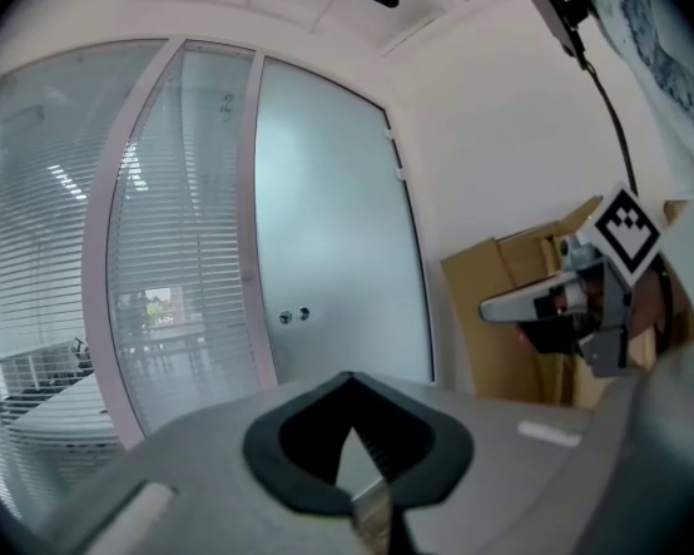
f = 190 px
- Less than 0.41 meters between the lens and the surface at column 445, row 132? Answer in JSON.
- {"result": false}
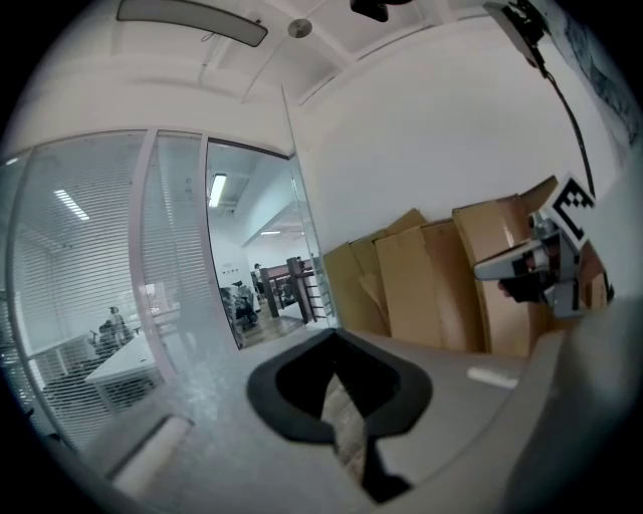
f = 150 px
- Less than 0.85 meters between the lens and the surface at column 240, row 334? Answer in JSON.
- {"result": false}
